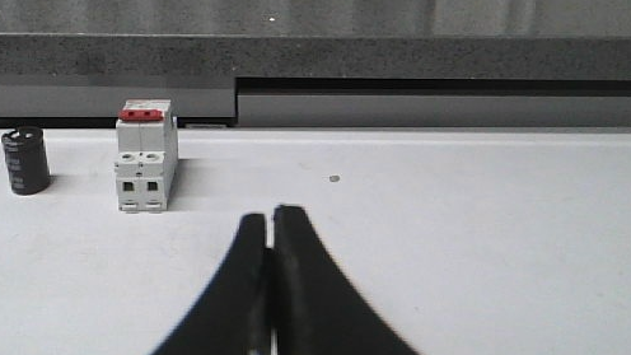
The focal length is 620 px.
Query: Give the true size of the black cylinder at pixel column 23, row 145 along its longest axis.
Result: Around 2.1 inches, longest side.
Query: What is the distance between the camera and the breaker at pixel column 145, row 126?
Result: Roughly 18.0 inches.
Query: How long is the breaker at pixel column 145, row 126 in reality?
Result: I'd guess 3.2 inches.
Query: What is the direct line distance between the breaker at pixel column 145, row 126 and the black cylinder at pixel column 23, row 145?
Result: Somewhere around 3.8 inches.
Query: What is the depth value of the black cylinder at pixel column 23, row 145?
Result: Estimated at 18.6 inches.
